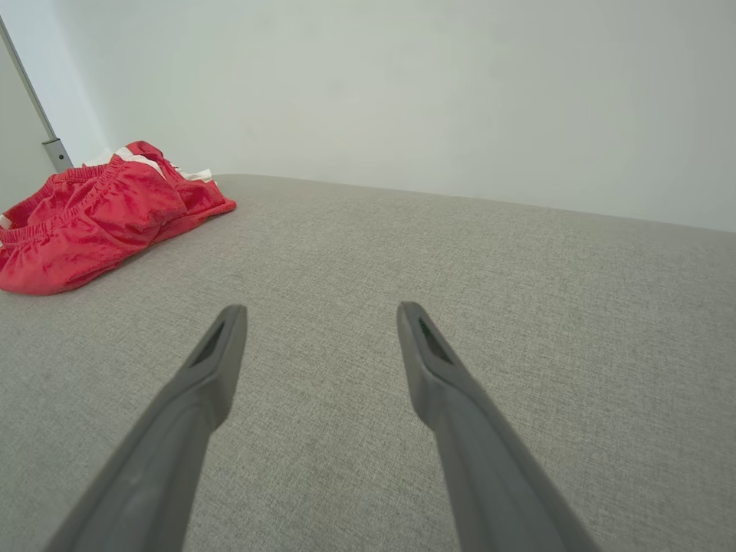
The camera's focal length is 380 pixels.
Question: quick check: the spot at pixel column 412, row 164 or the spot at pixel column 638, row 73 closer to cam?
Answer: the spot at pixel column 638, row 73

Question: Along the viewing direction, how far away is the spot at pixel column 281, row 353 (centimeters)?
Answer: roughly 23.2 centimeters

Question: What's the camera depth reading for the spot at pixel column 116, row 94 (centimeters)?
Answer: roughly 91.7 centimeters

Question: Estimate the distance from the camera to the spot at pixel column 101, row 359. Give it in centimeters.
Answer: roughly 25.0 centimeters

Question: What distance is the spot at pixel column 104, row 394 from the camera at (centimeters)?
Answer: roughly 22.5 centimeters

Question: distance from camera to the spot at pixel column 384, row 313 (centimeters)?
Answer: roughly 25.3 centimeters

